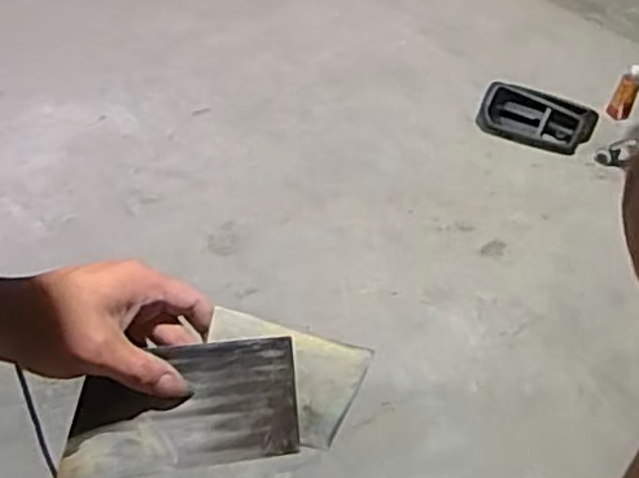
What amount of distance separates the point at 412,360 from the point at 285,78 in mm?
1082

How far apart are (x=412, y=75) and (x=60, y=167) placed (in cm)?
111.3

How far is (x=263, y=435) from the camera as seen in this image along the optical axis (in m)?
0.47

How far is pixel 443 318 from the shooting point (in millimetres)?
1786

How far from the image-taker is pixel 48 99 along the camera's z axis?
217.2 cm

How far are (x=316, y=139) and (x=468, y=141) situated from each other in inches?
17.68

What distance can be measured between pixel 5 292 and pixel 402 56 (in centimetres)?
221.0

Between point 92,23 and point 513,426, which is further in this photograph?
point 92,23

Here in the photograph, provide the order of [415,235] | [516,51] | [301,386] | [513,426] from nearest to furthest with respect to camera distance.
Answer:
[301,386] → [513,426] → [415,235] → [516,51]

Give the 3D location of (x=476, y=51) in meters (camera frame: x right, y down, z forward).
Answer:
(0.529, -0.634, 2.530)

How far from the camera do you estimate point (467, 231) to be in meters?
1.98

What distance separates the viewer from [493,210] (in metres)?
2.03

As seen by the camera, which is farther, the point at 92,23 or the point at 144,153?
the point at 92,23

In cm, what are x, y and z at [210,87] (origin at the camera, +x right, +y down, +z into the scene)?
(-32.9, -45.9, 230.2)

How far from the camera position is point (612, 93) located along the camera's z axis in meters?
2.29

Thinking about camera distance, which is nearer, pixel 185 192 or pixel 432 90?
pixel 185 192

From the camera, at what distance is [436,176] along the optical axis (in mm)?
2106

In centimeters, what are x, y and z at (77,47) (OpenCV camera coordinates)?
(-74.2, -58.8, 234.4)

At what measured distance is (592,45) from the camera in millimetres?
2465

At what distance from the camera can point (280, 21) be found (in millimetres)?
2585

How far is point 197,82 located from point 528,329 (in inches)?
48.56

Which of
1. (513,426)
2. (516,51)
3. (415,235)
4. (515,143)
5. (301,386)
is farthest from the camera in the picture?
(516,51)

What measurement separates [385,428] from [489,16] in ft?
5.50
